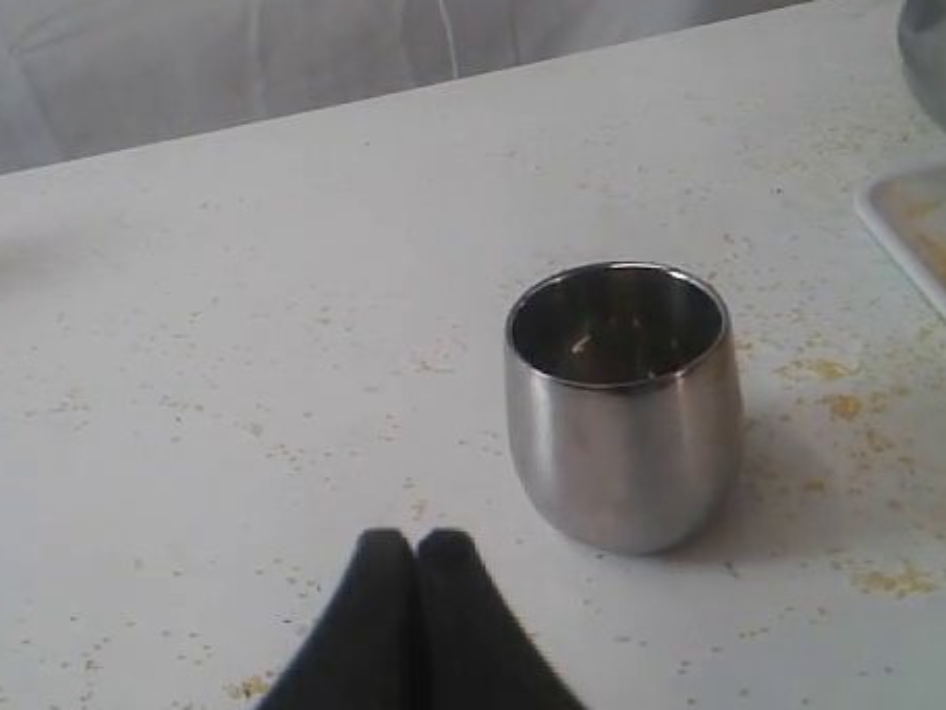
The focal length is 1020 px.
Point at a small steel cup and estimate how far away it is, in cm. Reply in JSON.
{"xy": [621, 403], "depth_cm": 28.2}
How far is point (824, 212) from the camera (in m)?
0.477
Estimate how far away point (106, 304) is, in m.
0.527
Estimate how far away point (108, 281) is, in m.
0.550
